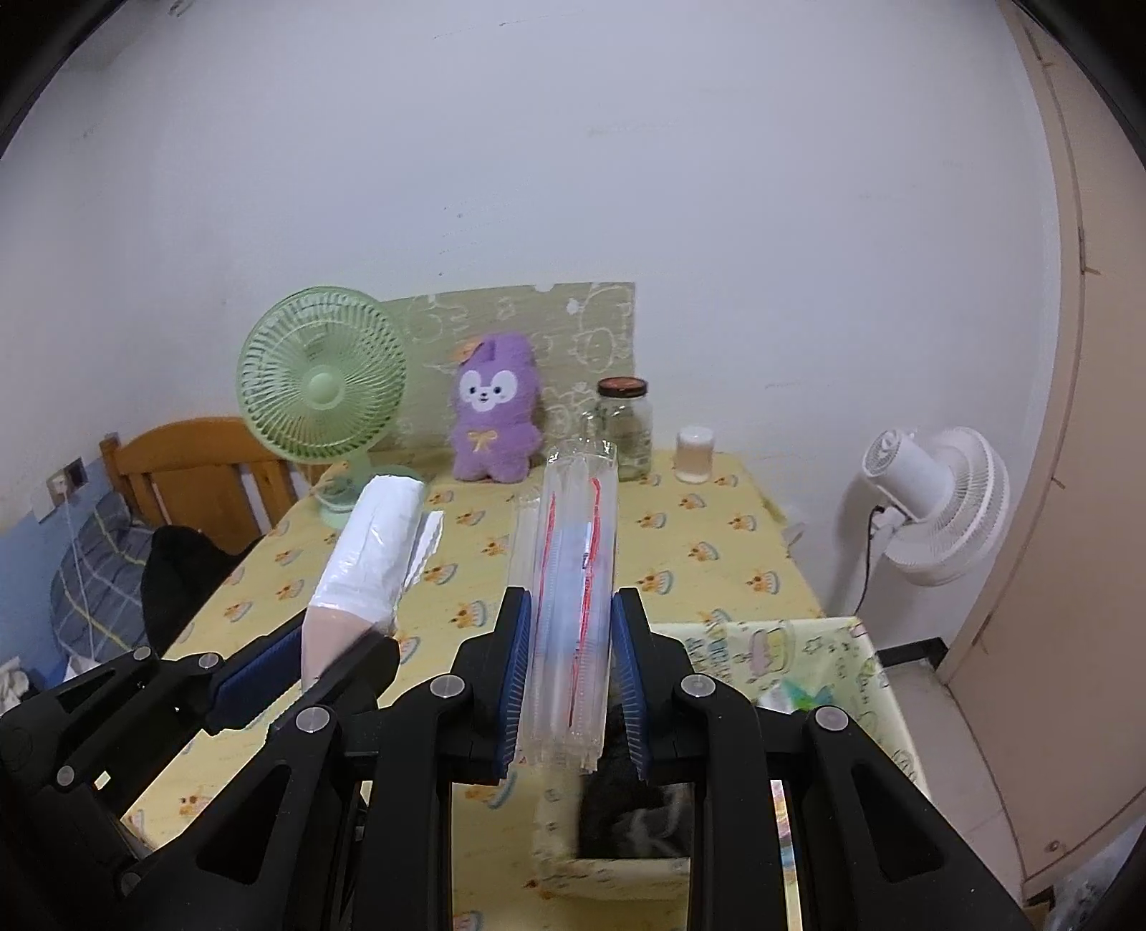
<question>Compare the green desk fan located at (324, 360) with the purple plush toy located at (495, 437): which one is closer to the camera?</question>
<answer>The green desk fan.</answer>
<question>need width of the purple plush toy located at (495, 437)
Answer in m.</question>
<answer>0.118m.</answer>
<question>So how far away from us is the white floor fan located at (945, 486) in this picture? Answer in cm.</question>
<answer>52.2cm.</answer>
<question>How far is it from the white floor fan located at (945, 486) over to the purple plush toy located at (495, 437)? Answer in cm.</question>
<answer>72.4cm.</answer>
